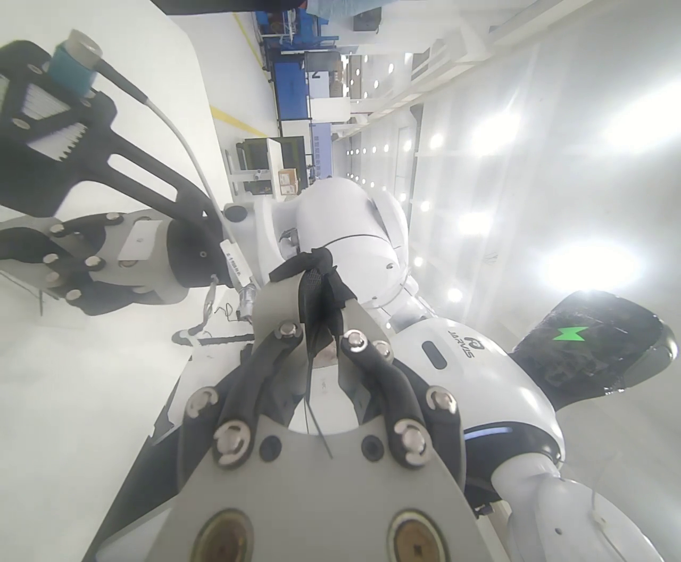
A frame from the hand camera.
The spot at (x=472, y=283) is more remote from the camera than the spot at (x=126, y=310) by 462.7 centimetres.
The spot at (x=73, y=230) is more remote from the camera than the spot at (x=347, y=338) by 9.1 centimetres.
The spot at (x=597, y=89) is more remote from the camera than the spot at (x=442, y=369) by 251.3 centimetres.
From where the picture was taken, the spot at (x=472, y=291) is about 497.8 centimetres away.
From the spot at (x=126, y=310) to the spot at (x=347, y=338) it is 37.4 centimetres.
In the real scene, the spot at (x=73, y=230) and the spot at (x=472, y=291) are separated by 579.1 centimetres, point to point.
